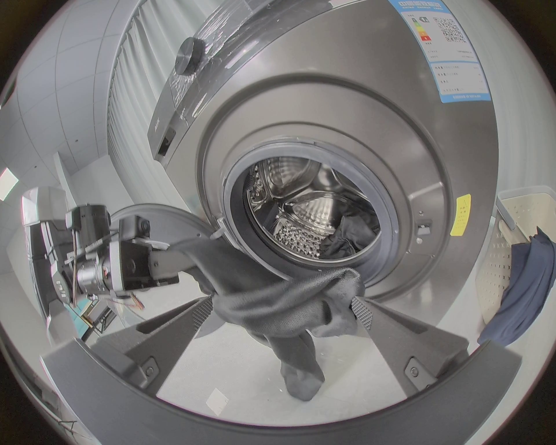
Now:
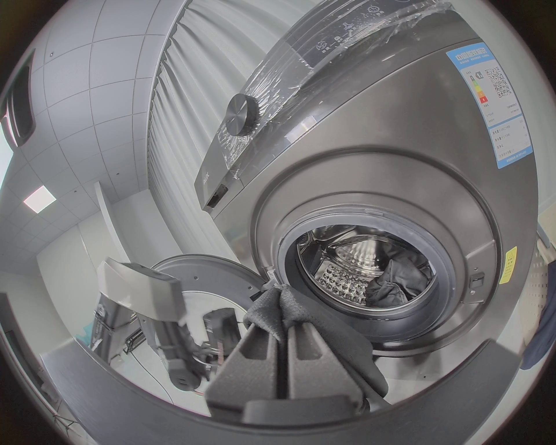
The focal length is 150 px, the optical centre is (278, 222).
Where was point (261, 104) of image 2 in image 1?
[206, 45]
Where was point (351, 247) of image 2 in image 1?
[308, 205]
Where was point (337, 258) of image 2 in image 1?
[294, 216]
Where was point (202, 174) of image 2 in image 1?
[154, 121]
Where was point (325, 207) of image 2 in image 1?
[263, 140]
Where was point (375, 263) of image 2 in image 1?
[331, 223]
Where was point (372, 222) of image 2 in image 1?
[306, 151]
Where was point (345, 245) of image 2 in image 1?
[302, 203]
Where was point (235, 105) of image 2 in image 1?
[185, 47]
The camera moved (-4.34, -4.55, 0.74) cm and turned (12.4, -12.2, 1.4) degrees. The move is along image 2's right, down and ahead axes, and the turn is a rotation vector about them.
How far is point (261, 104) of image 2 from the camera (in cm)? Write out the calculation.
Match in image 1: (206, 45)
Lens distortion: too large to triangulate
Estimated depth ≈ 15.5 cm
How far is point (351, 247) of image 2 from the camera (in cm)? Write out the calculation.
Match in image 1: (308, 205)
Lens distortion: too large to triangulate
Estimated depth ≈ 53.0 cm
